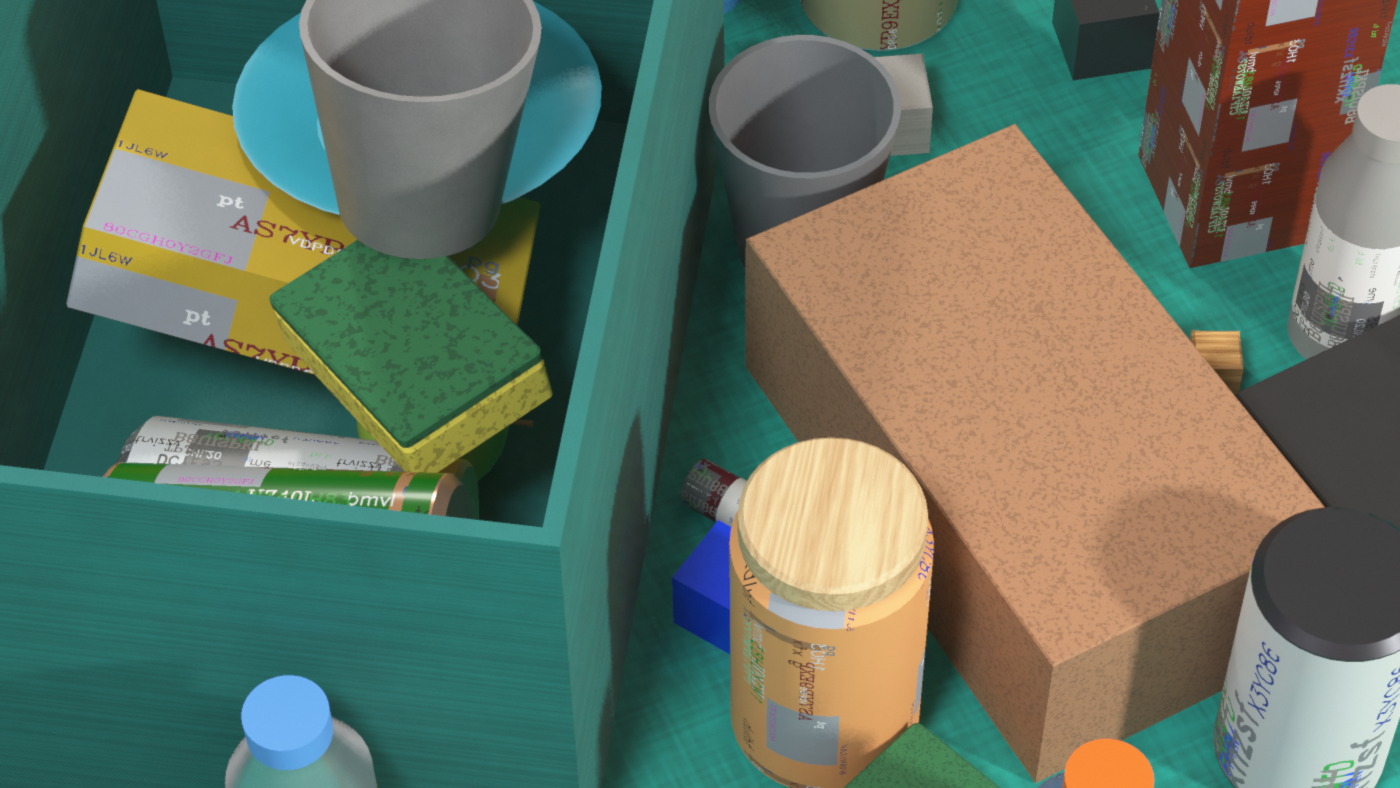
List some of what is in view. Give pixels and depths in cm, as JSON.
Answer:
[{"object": "can", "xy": [1315, 656], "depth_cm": 112.4}, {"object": "sponge", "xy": [412, 352], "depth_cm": 117.5}]

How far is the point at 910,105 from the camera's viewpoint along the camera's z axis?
1395 mm

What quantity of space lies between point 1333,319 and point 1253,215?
6.6 cm

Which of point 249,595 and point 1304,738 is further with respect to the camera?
point 1304,738

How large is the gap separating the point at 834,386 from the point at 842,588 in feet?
0.523

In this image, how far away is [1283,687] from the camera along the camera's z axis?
114.9cm

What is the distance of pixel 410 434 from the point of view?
1150 millimetres

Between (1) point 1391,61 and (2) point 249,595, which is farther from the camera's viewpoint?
(1) point 1391,61

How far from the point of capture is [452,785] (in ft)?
3.835

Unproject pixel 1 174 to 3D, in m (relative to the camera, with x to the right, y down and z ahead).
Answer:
(-0.269, -0.084, 1.222)

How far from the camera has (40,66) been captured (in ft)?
4.118

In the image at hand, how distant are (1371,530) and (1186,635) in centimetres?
8.7

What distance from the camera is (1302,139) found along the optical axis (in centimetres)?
132.7

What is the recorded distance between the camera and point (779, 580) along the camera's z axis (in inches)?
43.95

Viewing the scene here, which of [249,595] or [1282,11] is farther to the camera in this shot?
[1282,11]

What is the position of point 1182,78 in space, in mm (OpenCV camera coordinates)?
(202, -132, 1333)

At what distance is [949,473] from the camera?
121.0 centimetres

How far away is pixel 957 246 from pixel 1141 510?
14.4 centimetres
